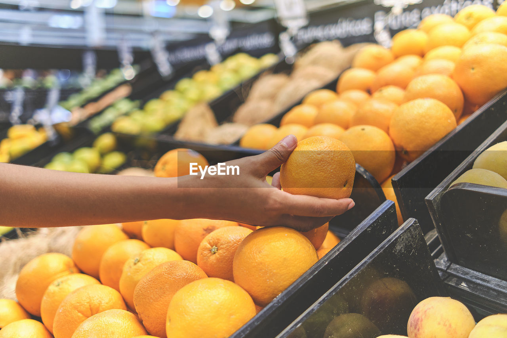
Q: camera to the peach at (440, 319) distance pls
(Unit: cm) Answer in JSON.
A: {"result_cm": 45.9}
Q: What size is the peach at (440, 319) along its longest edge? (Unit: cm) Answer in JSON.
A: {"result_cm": 7.2}
